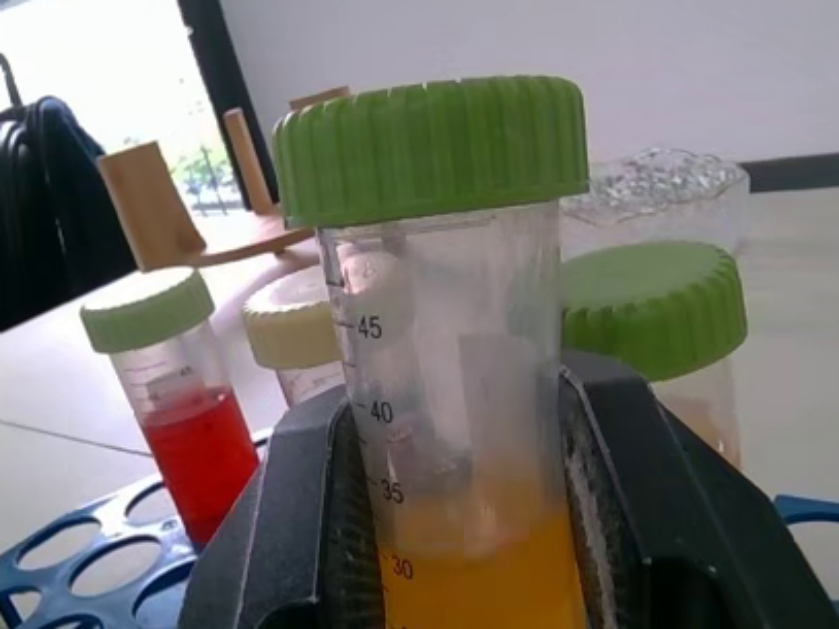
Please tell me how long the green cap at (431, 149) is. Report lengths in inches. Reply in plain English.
It's about 1.2 inches long.
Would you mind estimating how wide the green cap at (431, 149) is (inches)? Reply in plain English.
Roughly 0.5 inches.
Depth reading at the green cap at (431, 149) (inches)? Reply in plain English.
I'd say 3.0 inches.
